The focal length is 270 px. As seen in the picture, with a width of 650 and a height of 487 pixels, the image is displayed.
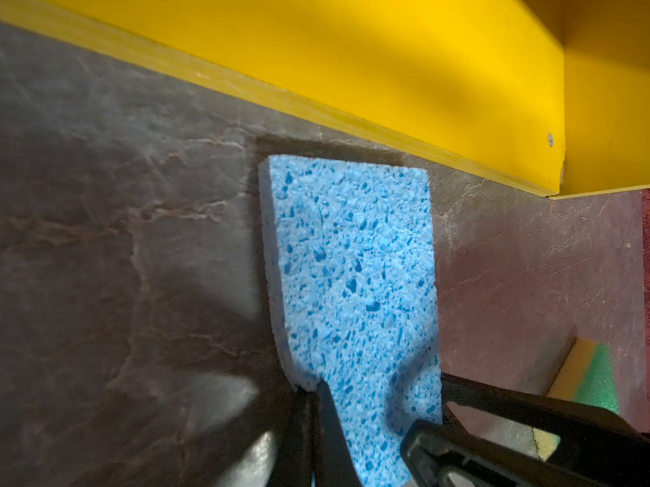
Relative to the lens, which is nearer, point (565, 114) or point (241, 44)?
point (241, 44)

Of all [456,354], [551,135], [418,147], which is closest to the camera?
[418,147]

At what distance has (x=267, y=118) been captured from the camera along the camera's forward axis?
0.097m

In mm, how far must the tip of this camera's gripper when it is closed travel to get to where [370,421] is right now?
25

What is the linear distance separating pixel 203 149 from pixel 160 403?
0.071 meters

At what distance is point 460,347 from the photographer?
0.532 feet

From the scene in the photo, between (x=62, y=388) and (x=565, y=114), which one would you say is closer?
(x=62, y=388)

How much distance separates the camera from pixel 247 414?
3.56 inches

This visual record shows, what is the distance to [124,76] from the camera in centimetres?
7.3

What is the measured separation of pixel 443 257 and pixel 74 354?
0.156 meters

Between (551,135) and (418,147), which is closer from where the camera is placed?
(418,147)

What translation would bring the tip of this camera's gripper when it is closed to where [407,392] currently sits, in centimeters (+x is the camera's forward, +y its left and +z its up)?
(1.7, -3.7, -0.7)

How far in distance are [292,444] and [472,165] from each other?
0.511ft

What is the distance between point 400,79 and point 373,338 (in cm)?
10.0

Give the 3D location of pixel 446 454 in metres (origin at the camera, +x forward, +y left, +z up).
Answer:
(0.097, -0.042, -0.068)

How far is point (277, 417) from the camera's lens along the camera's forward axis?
97 mm

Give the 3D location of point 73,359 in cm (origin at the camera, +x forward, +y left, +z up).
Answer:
(6.6, 6.3, -2.7)

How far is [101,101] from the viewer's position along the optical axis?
70mm

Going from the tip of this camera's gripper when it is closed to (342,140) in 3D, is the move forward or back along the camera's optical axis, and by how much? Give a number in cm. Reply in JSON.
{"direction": "forward", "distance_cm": 2.0}

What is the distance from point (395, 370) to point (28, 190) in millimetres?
124

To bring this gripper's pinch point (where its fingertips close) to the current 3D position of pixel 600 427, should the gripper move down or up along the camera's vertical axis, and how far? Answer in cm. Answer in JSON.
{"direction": "down", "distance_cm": 1.8}

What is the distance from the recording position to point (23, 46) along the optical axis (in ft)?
0.202

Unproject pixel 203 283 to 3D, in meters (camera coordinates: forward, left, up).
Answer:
(0.084, 0.038, -0.012)

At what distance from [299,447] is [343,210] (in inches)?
2.60

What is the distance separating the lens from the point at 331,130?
112 millimetres

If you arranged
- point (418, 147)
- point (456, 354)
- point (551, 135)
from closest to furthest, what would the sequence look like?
point (418, 147), point (456, 354), point (551, 135)

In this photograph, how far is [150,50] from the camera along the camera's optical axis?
70 millimetres
